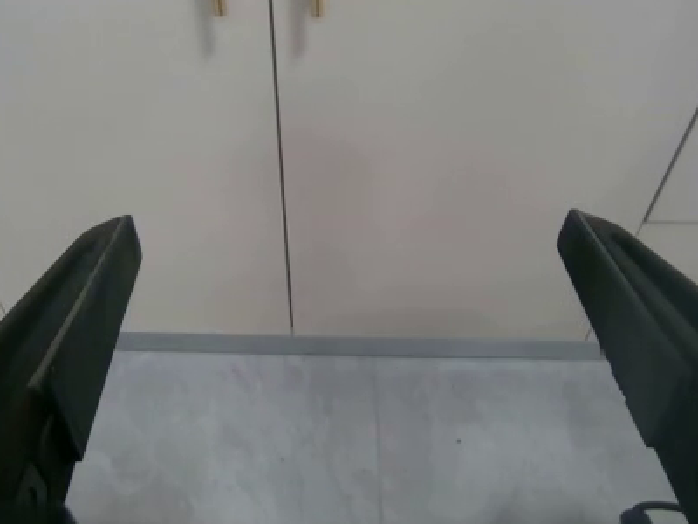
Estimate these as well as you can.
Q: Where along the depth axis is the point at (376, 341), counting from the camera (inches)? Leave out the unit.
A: 33.3
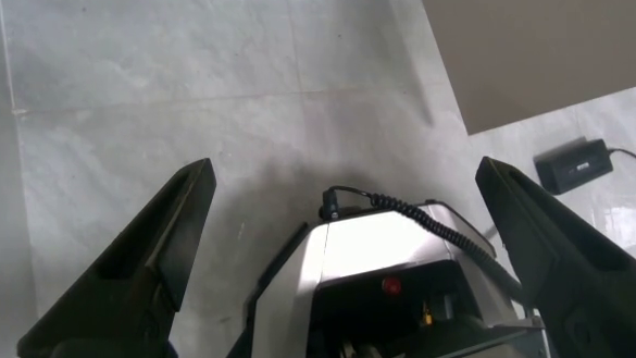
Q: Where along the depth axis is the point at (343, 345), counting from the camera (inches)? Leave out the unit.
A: 22.6
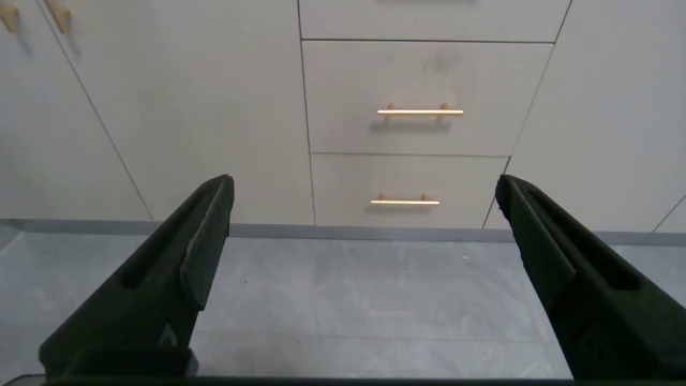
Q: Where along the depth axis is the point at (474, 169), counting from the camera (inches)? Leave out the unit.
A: 29.0
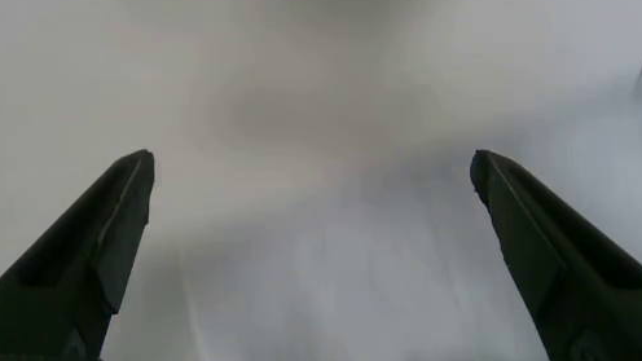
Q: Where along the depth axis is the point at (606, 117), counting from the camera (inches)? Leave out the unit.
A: 21.9
